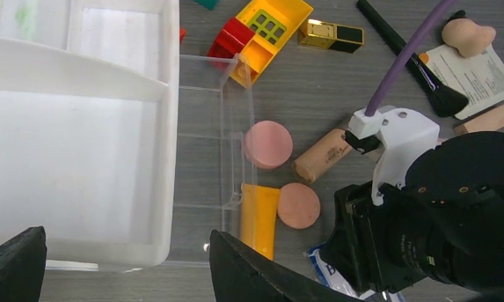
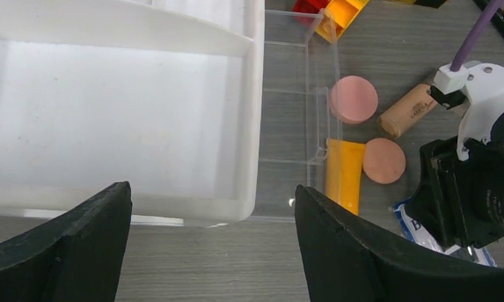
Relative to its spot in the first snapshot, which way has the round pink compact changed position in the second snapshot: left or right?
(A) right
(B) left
(A)
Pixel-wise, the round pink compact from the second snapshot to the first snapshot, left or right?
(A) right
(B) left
(B)
